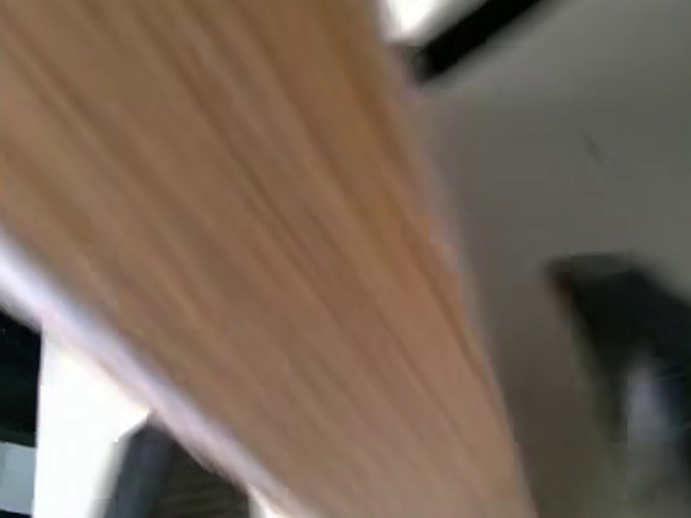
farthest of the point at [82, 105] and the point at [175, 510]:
the point at [175, 510]
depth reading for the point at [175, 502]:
3.0 in
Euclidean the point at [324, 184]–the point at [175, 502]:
1.6 in
